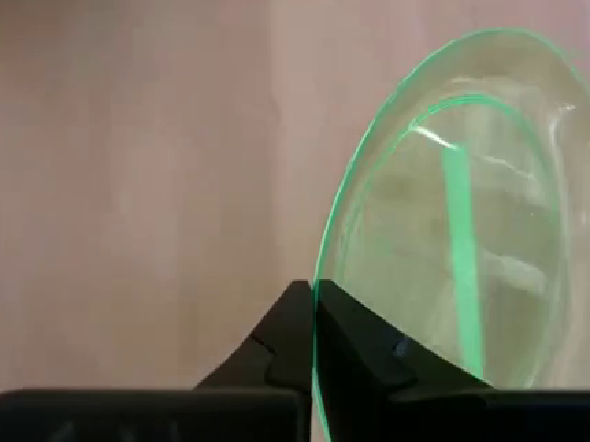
Input: Please report the distance between the lens and pixel x=256, y=23. (in cm) A rough figure will do.
Output: About 21 centimetres.
Input: Looking at this photo, what's the depth of pixel x=59, y=110? (in cm) A rough figure will do.
Output: About 17 centimetres.
Input: Pixel x=572, y=386 is how far from pixel x=256, y=23? (in cm) A rough figure will do.
Output: About 26 centimetres.
Input: Compare the depth of pixel x=555, y=356 and pixel x=108, y=10; which is closer to the camera?
Output: Pixel x=108, y=10.
